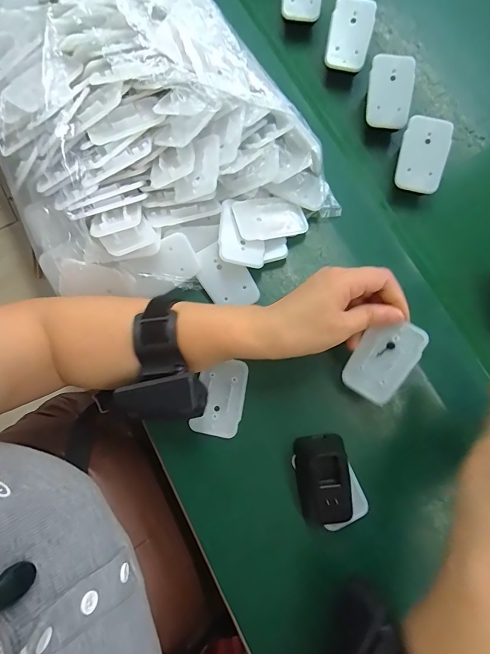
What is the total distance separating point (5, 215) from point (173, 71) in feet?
3.558

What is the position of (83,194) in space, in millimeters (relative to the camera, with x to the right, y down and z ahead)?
(-140, -115, 314)

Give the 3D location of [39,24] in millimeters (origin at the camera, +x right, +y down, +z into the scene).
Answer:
(-178, -261, 314)

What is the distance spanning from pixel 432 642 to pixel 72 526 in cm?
23.2

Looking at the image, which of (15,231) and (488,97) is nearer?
(488,97)

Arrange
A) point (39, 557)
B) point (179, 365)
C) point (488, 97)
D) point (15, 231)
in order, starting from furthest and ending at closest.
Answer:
1. point (15, 231)
2. point (488, 97)
3. point (179, 365)
4. point (39, 557)

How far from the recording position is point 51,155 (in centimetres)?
31.8

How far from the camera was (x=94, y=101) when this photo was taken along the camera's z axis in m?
0.313

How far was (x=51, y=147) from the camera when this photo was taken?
31.2 cm

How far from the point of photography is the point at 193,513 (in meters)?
0.354

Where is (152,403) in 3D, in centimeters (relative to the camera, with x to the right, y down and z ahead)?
(-7.1, 5.9, 27.9)

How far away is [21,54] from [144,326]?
0.267 m

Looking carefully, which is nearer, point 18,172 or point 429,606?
point 429,606

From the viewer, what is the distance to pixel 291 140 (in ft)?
1.095

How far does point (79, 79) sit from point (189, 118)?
10.3 cm

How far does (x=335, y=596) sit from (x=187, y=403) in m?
0.188

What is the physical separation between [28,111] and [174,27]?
145mm

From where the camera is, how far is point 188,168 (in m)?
0.315

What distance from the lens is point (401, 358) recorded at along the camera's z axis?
0.295 m

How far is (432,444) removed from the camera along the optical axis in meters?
0.389

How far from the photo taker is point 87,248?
1.049ft

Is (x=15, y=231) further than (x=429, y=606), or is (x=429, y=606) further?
(x=15, y=231)

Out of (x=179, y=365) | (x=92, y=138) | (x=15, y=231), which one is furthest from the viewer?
(x=15, y=231)
